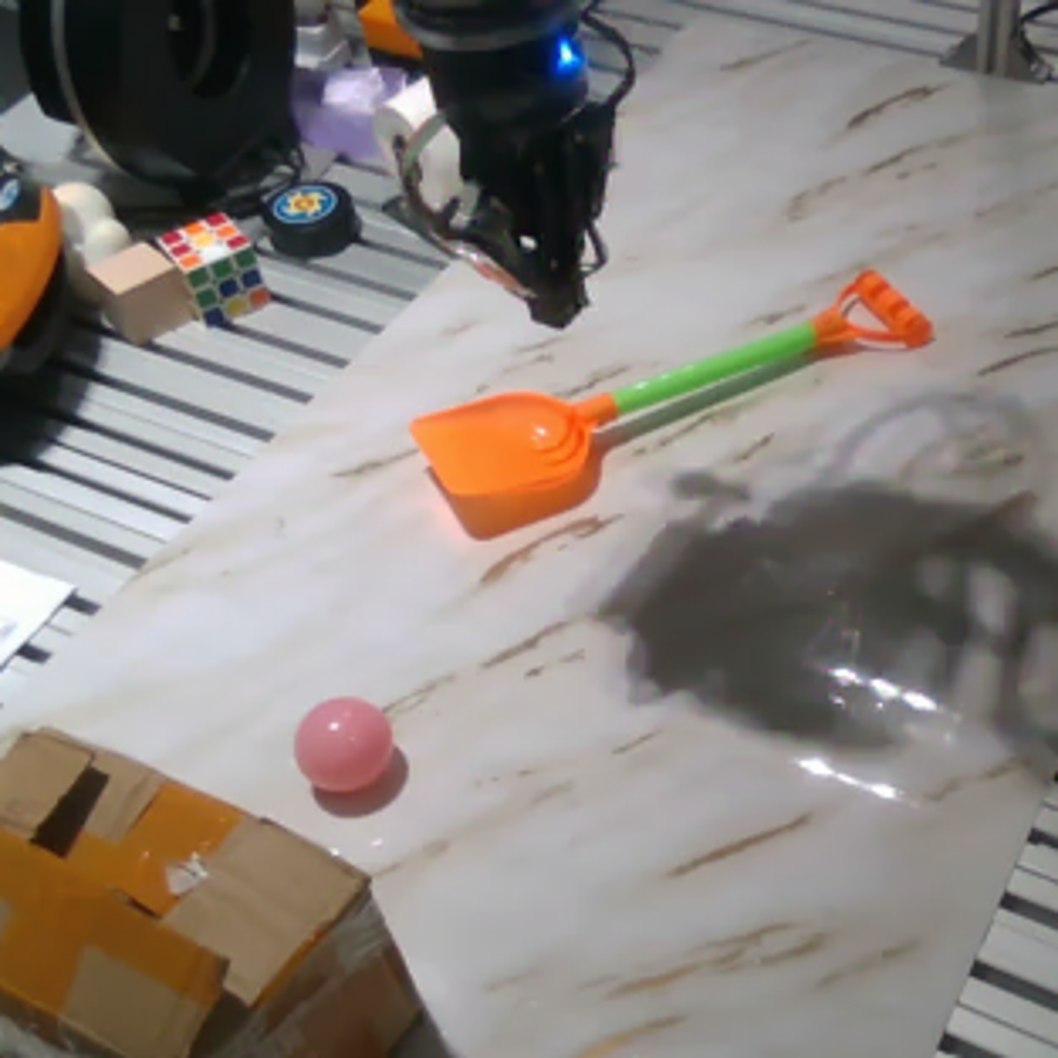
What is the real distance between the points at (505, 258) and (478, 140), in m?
0.06
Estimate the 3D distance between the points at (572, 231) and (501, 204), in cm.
5.9
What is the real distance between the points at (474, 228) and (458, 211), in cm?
1.5
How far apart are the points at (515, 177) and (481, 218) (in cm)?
2.6
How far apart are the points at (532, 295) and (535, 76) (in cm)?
13.5
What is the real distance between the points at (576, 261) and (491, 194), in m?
0.09
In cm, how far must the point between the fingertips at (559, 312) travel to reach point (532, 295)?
3.1
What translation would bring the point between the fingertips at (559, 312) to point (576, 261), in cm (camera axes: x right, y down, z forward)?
1.2, -2.3, -2.1
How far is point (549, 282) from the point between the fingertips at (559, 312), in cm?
3.4
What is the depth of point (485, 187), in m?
0.74
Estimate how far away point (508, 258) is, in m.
0.77
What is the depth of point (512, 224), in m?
0.79
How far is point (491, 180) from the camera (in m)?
0.74
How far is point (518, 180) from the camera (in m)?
0.76
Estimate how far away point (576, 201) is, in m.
0.80
